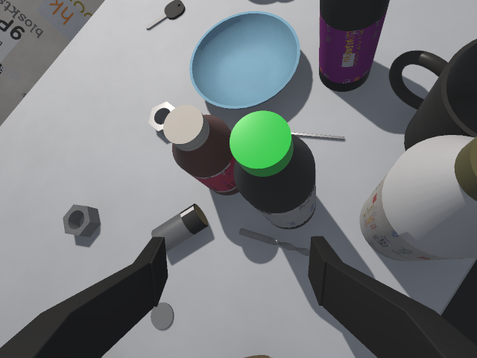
I need to center on the mug. Shift left or right?
right

Operator question: how far should I jog the arm left/right and up/down to center on the bottle located at column 426, row 203, in mm? Leave out the unit. Positive means right and down.
87, -26

hmm, the drill bit... left of my hand or right?
right

Along the approach direction, how far must the gripper still advance to reach the spot at pixel column 174, row 128, in mm? Leave out the unit.
83

